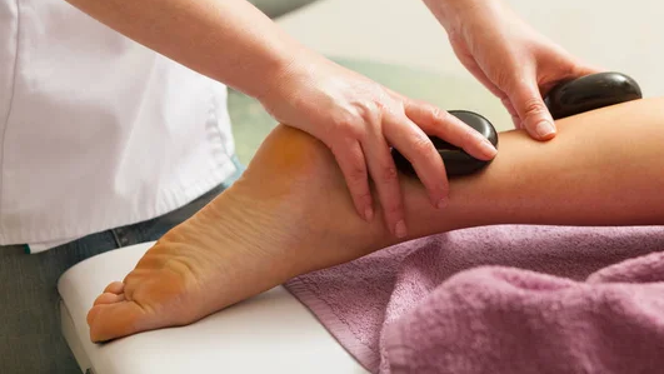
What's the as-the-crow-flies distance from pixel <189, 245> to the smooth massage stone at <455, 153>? 0.195 m
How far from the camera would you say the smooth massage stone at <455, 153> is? 0.896 m
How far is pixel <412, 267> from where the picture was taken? 0.892 m
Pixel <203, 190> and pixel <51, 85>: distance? 0.183 m
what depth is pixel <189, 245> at 0.901 m
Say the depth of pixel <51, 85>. 1.020 m
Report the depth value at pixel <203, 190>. 1.143 m
